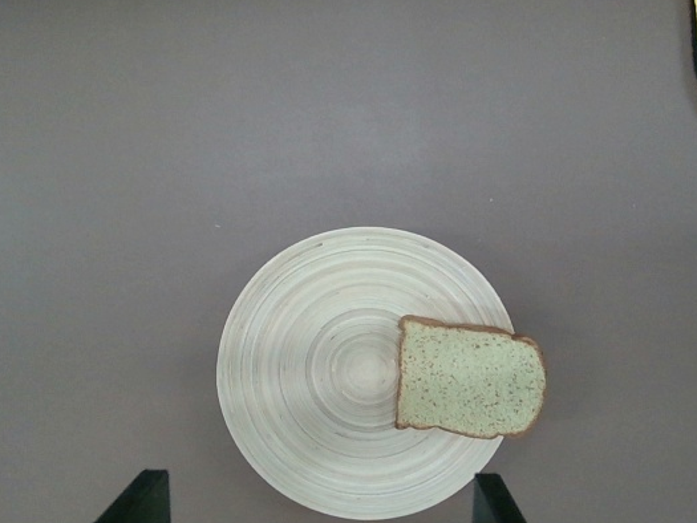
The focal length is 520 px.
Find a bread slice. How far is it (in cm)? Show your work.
Location: (471, 380)
Opposite edges: (399, 370), (545, 390)
Size in pixels = √((545 - 399)² + (390 - 370)²) = 147 px
Real size ≈ 14.0 cm
Distance from the camera = focal length × real size / size in pixels = 520 × 14.0 / 147 = 49.5 cm
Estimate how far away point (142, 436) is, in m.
0.555
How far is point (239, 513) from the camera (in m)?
0.566
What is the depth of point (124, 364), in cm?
54.6
